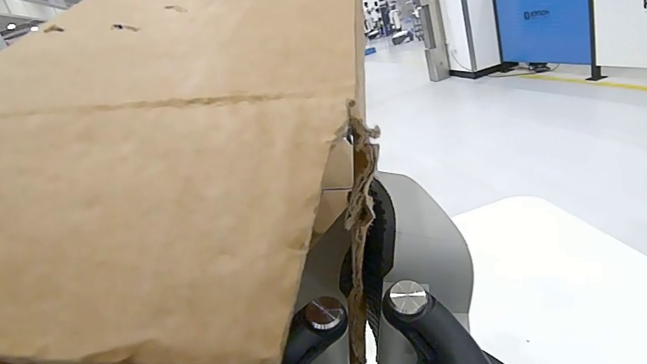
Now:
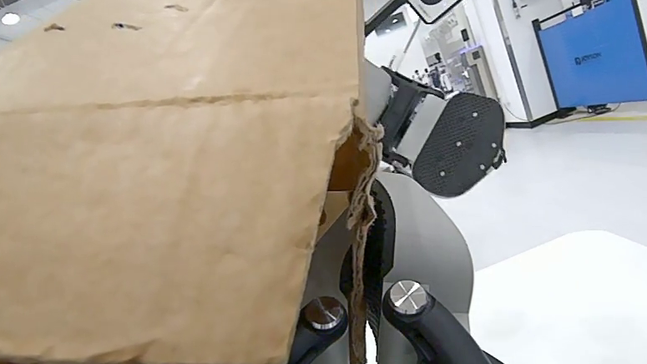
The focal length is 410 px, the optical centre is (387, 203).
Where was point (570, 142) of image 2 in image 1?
[509, 97]
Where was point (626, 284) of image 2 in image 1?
[559, 255]
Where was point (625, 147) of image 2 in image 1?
[560, 108]
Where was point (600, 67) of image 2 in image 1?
[547, 25]
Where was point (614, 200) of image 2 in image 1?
[544, 159]
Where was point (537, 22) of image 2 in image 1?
out of view
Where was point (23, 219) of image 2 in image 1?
on the gripper
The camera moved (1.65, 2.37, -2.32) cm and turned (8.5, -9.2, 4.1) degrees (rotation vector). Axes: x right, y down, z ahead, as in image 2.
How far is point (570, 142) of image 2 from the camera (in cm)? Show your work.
Match in image 1: (509, 97)
Lens distortion: small
Corrected for the turn = (509, 97) rotated by (-8.5, 9.2, -4.1) degrees = (574, 145)
Shift in x = 574 - 570 = 4 px, too small to triangulate
Depth ≈ 344.4 cm
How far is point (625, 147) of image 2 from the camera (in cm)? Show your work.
Match in image 1: (560, 108)
Lens distortion: small
Corrected for the turn = (560, 108) rotated by (-8.5, 9.2, -4.1) degrees = (632, 150)
Shift in x = 632 - 625 = 7 px, too small to triangulate
Depth ≈ 284.6 cm
